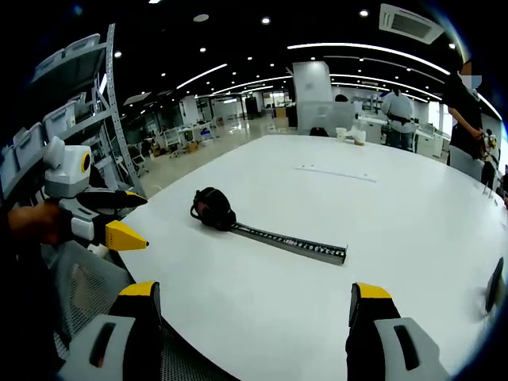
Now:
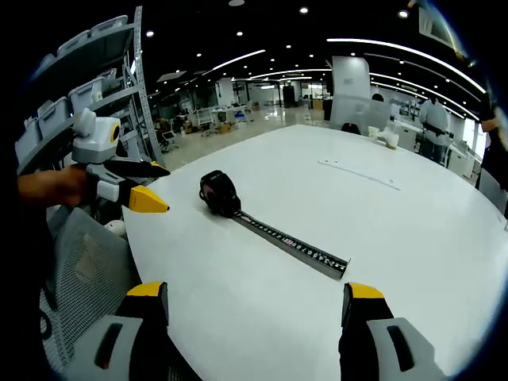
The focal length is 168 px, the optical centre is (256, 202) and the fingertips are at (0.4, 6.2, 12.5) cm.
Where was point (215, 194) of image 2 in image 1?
[210, 209]
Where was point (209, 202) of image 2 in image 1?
[203, 219]
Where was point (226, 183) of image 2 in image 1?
[220, 198]
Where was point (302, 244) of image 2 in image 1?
[302, 241]
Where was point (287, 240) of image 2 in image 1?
[288, 241]
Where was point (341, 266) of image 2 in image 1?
[341, 252]
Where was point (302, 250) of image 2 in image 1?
[303, 247]
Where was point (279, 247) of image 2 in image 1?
[281, 248]
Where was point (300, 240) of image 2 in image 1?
[300, 239]
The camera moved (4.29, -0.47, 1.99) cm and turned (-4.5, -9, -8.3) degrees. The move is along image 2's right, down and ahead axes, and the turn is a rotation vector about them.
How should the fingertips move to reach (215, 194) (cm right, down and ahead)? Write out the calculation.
In image 1: (210, 209)
Lens distortion: small
Corrected for the turn = (210, 209) rotated by (4.5, 9, 8.3) degrees = (238, 191)
Parallax in x = 238 - 215 = 23 px
Pixels from centre = 238 - 256 = -18 px
Depth = (focal length * move right - pixels from centre * move ahead) / parallax = (168 * 4.29 - (-18) * 1.99) / 23 = (720.72 - (-35.82)) / 23 = 756.54 / 23 = 32.9 cm
Right of the camera: about -8.2 cm
Down from the camera: about -1.7 cm
Offset = (right, down, depth) - fingertips = (-8.2, -1.7, 32.9) - (0.4, 6.2, 12.5) = (-8.6, -7.9, 20.4) cm
Between the fingers? no
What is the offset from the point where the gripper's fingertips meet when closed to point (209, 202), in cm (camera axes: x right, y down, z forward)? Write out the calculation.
In image 1: (203, 219)
Lens distortion: small
Corrected for the turn = (203, 219) rotated by (4.5, 9, 8.3) degrees = (230, 200)
Parallax in x = 230 - 209 = 21 px
Pixels from centre = 230 - 256 = -26 px
Depth = (focal length * move right - pixels from centre * move ahead) / parallax = (168 * 4.29 - (-26) * 1.99) / 21 = (720.72 - (-51.74)) / 21 = 772.46 / 21 = 36.8 cm
Right of the camera: about -10.7 cm
Down from the camera: about -0.2 cm
Offset = (right, down, depth) - fingertips = (-10.7, -0.2, 36.8) - (0.4, 6.2, 12.5) = (-11.1, -6.4, 24.3) cm
Between the fingers? no
